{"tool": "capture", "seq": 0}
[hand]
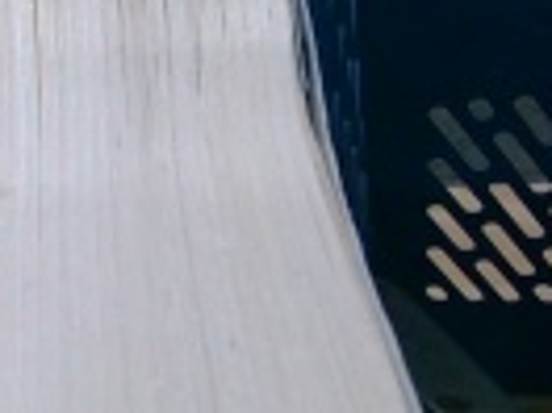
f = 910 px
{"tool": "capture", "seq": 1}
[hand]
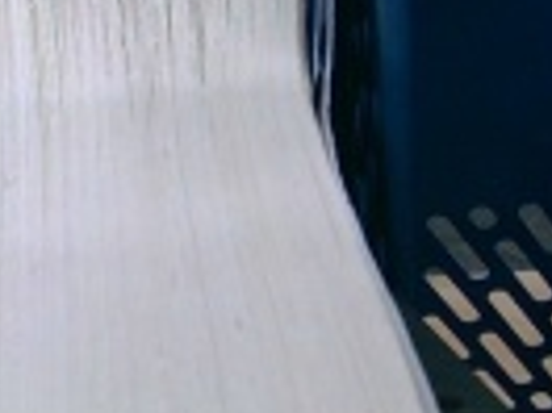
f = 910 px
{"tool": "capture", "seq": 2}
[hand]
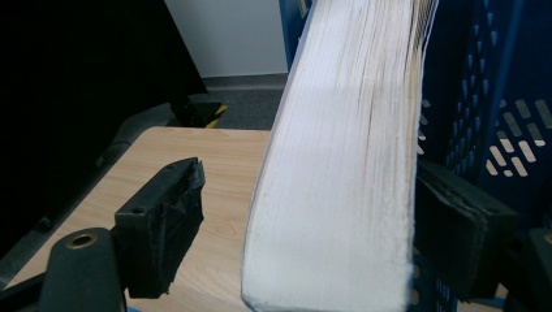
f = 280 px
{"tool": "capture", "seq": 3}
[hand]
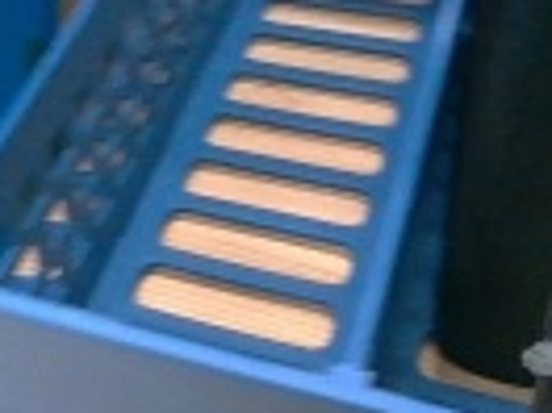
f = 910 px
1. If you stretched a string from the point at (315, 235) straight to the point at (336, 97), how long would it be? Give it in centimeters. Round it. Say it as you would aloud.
Seven centimetres
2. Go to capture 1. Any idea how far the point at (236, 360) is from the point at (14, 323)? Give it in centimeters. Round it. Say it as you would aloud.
Two centimetres
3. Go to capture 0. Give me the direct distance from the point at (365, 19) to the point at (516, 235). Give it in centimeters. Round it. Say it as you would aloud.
Nine centimetres
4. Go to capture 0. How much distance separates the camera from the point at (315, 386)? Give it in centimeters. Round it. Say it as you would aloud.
Eight centimetres
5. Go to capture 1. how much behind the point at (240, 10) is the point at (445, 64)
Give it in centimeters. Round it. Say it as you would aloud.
Seven centimetres
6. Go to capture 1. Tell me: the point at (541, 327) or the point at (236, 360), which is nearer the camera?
The point at (236, 360)
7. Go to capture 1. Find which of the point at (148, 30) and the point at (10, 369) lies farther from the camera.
The point at (148, 30)
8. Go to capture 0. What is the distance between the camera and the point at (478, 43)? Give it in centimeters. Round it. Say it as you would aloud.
Twenty-four centimetres
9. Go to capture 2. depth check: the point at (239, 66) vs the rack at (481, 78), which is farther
The point at (239, 66)
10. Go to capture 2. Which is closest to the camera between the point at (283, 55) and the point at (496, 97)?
The point at (496, 97)
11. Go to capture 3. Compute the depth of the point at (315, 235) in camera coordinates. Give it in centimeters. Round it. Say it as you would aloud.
Twenty-eight centimetres
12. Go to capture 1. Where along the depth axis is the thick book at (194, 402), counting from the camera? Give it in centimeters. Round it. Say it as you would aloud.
Eight centimetres
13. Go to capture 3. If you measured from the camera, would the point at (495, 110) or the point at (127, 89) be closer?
The point at (495, 110)
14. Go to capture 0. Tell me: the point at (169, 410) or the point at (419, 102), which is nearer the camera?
The point at (169, 410)
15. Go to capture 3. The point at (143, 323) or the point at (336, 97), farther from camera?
The point at (336, 97)
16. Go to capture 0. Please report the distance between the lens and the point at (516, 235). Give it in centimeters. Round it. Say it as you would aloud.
Twenty-nine centimetres
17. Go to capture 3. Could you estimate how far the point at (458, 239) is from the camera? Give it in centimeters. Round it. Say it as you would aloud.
Twenty-three centimetres
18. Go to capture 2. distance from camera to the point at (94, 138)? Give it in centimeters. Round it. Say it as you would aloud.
One hundred forty-six centimetres
